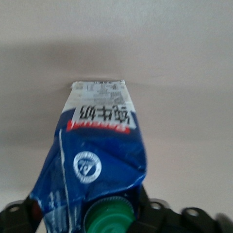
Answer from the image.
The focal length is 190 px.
does the milk at x=96, y=145 fall within 3 cm of gripper tips
Options: No | Yes
Answer: No
